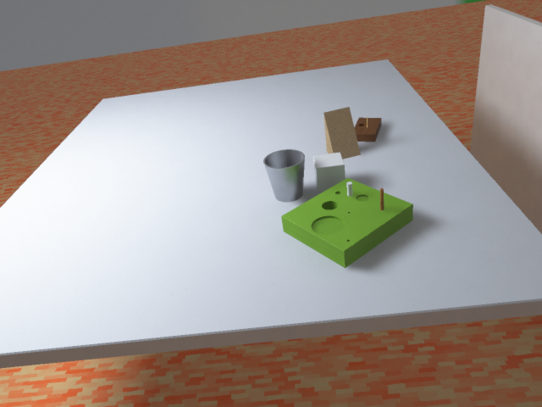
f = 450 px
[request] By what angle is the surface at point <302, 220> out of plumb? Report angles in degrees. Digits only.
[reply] 90
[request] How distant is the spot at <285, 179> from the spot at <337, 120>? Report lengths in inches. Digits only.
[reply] 9
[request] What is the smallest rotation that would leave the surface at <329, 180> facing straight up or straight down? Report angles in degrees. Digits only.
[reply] 90
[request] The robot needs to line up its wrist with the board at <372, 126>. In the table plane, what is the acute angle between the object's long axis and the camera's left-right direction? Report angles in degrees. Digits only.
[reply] 70
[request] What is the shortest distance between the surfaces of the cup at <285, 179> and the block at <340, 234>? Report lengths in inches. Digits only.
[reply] 2
